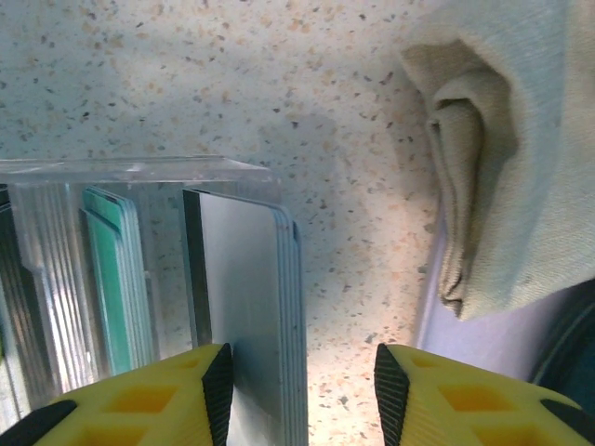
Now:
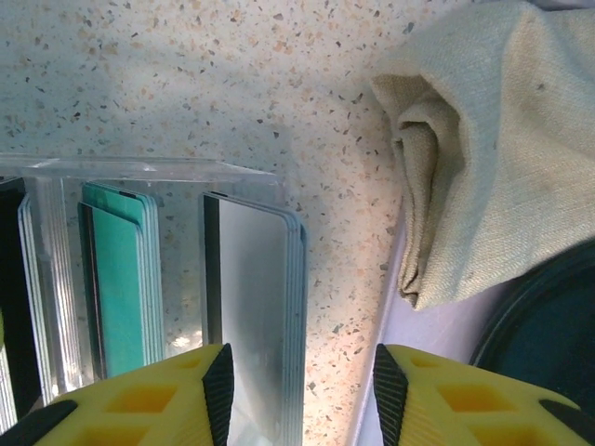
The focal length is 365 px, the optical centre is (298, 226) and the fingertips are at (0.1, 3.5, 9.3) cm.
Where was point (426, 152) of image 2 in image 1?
[468, 135]
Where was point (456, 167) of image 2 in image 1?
[507, 151]
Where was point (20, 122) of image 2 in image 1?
[32, 125]
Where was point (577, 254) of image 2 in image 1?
out of view
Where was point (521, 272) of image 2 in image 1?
[592, 275]
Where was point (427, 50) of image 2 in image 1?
[466, 8]
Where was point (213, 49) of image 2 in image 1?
[222, 34]
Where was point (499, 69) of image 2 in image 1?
[563, 24]
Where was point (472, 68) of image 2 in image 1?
[527, 23]
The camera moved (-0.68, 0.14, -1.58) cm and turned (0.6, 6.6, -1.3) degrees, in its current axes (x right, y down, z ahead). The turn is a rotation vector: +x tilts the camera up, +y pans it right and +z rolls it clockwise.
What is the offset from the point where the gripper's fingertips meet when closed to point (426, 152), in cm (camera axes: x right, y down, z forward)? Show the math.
Same point in image 1: (468, 135)
Lens distortion: small
Corrected for the turn = (468, 135) rotated by (-0.6, -6.6, 1.3) degrees = (421, 146)
Parallax in y = 146 - 152 = -6 px, too small to triangulate
Estimated depth ≈ 12.9 cm
Right of the camera = (x - centre x) * depth / focal length = (426 - 298) * 12.9 / 365 = 4.5 cm
Down from the camera = (y - centre y) * depth / focal length = (152 - 226) * 12.9 / 365 = -2.6 cm
From the fingertips = (right, down, depth) - fingertips = (4.5, -2.6, 12.9) - (0.1, 3.5, 9.3) = (4.4, -6.1, 3.6) cm
Between the fingers? no
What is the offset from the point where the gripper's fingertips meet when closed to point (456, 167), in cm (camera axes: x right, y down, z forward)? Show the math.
Same point in image 1: (507, 151)
Lens distortion: small
Corrected for the turn = (507, 151) rotated by (-0.6, -6.6, 1.3) degrees = (456, 163)
Parallax in y = 163 - 167 = -4 px, too small to triangulate
Estimated depth ≈ 12.2 cm
Right of the camera = (x - centre x) * depth / focal length = (456 - 298) * 12.2 / 365 = 5.3 cm
Down from the camera = (y - centre y) * depth / focal length = (167 - 226) * 12.2 / 365 = -2.0 cm
From the fingertips = (right, down, depth) - fingertips = (5.3, -2.0, 12.2) - (0.1, 3.5, 9.3) = (5.2, -5.5, 2.9) cm
Between the fingers? no
